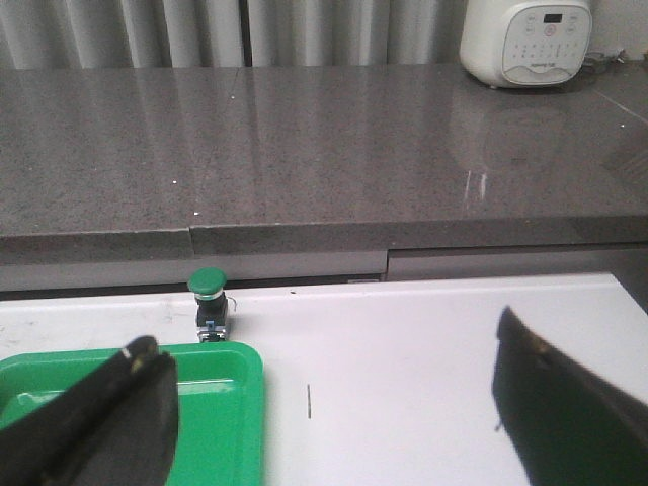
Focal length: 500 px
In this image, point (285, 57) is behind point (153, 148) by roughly 372 millimetres.
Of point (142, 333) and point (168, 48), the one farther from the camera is point (168, 48).
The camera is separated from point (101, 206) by 592 millimetres.
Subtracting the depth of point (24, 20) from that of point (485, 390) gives -546 millimetres.
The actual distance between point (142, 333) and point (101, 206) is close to 161 millimetres.
